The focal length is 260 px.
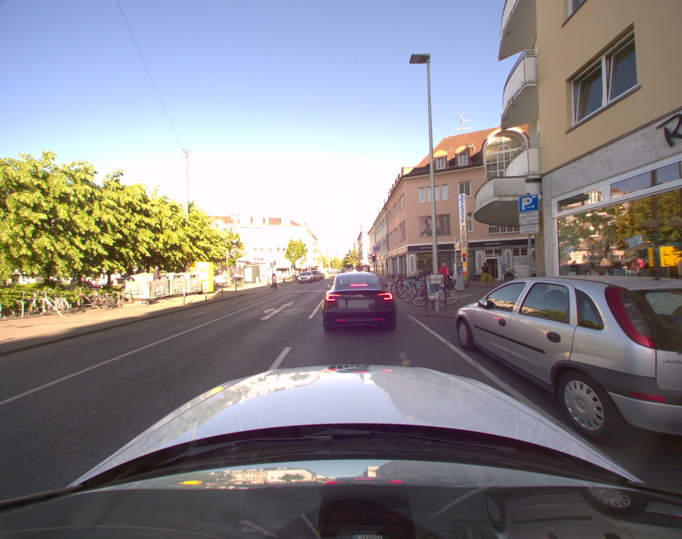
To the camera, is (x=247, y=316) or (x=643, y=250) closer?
(x=643, y=250)

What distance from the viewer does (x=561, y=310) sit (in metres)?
2.63

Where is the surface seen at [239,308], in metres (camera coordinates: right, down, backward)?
(-4.75, 1.77, -11.45)

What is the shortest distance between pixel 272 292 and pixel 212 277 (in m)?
5.14

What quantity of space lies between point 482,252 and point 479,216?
1514 cm

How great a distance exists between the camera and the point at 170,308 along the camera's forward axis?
12.4 metres

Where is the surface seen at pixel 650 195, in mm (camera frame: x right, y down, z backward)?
(6863, -1616, -5742)

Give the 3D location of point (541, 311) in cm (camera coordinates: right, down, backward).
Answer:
(237, 51, -308)

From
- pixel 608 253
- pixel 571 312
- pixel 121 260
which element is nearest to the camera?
pixel 571 312

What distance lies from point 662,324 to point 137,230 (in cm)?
1895

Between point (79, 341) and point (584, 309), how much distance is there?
33.4 ft

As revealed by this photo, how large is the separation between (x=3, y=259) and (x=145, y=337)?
29.4ft

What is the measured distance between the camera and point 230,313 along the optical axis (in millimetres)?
10028

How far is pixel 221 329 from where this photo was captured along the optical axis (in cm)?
692

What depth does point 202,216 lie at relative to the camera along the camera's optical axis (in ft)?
68.7

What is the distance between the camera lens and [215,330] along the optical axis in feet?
22.5

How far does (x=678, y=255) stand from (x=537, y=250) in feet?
18.2

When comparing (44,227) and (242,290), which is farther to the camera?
(242,290)

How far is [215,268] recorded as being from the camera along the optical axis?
22.3 m

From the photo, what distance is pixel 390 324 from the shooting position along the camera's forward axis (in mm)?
6345

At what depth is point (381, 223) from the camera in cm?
4644

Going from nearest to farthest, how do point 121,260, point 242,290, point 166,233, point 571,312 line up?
point 571,312, point 121,260, point 166,233, point 242,290

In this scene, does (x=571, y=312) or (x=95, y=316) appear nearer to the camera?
(x=571, y=312)
